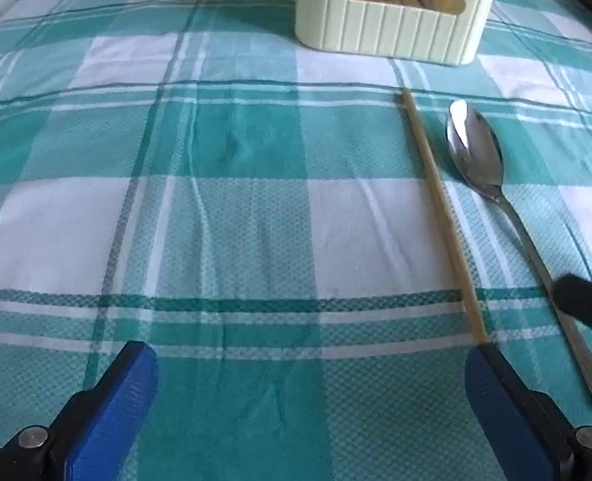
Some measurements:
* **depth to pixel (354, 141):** 26.1 centimeters
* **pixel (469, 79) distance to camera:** 32.7 centimeters
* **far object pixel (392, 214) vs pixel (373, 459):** pixel (392, 214)
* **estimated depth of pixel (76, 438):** 7.2 centimeters
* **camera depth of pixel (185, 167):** 23.9 centimeters
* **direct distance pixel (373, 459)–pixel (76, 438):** 11.5 centimeters
